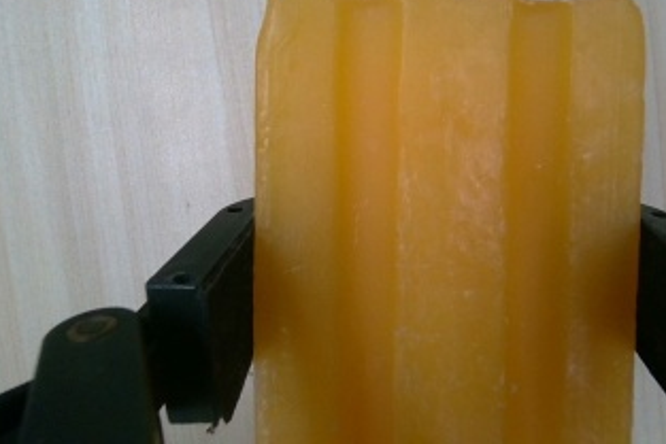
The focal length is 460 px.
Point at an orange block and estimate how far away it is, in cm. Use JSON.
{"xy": [450, 222], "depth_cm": 7.4}
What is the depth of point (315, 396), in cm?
7.6
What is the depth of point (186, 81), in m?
0.163
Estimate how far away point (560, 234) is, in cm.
7.4
